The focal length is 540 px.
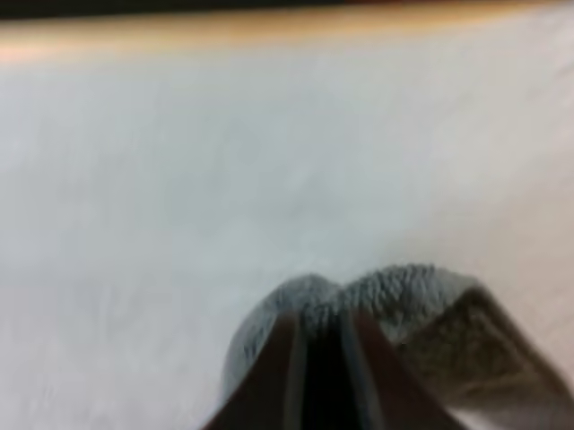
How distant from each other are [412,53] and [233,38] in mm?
177

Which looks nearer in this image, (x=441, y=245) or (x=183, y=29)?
(x=441, y=245)

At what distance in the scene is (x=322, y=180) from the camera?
0.477m

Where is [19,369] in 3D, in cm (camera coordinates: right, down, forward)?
(-23.2, 12.4, 46.6)

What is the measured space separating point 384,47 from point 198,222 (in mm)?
237

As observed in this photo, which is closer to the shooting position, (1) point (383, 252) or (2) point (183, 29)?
(1) point (383, 252)

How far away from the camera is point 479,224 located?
439 millimetres

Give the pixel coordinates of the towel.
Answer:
(395,296)

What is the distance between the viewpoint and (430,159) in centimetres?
46.5

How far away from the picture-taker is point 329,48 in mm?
522

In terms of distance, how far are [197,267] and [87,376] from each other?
0.126 m

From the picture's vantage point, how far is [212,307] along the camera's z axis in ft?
1.492

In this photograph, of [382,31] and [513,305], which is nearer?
[513,305]

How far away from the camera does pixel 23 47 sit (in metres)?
0.593

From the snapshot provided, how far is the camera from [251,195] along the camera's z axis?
48.4 cm

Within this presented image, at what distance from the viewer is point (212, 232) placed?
1.570 feet

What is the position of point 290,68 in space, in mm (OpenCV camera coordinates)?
(-3, -148, 523)

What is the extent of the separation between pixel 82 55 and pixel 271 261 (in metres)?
0.311
